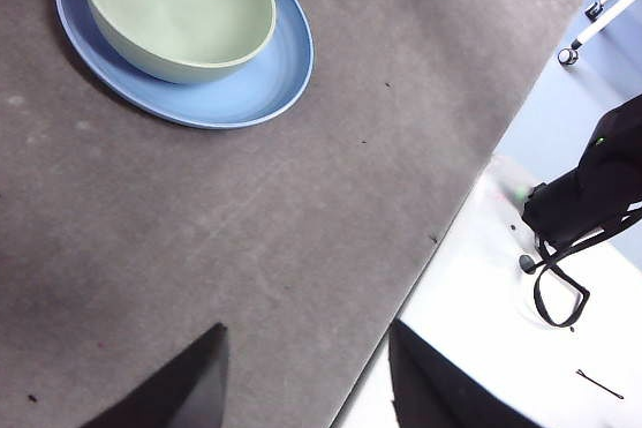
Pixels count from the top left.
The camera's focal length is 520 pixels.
Sideways and up-down adjustment to point the claw at the plate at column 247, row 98?
Answer:
left 5.3 centimetres, then up 0.8 centimetres
Are my fingertips within 20 centimetres of the bowl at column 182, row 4? Write 1 for yes and 0 for no.
Answer:
0
How far forward along the gripper's pointing direction does the plate sit relative to the gripper's fingertips?
Answer:
approx. 32.9 centimetres
